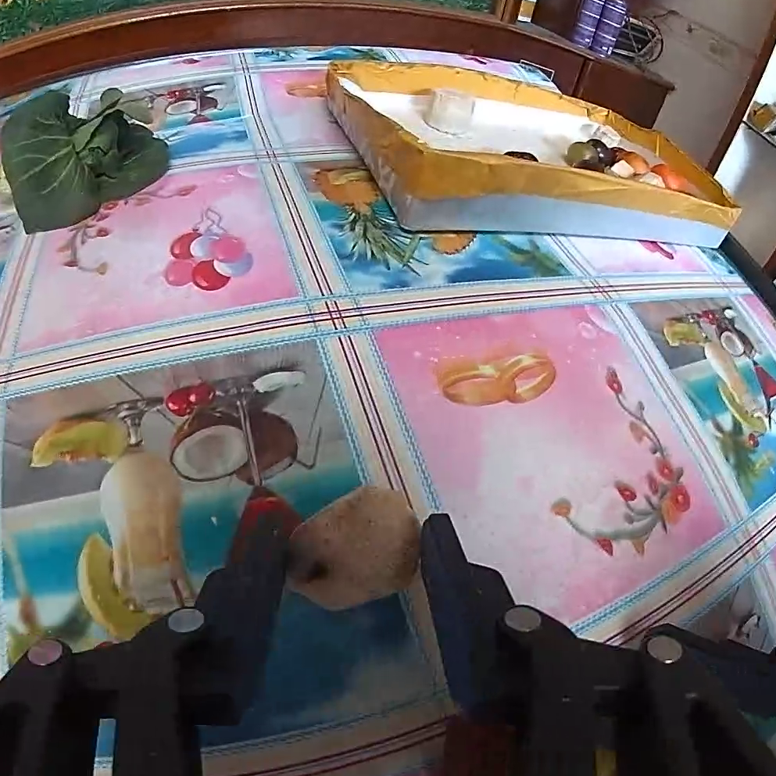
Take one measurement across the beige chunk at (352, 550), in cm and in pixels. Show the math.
Actual span ≈ 2.9 cm
Endpoints: (336, 498), (369, 602)
Apparent span = √((369 - 336)² + (602 - 498)²) = 109 px
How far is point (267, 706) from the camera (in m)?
0.109
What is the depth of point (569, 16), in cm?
96.7
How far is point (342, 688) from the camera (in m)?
0.114
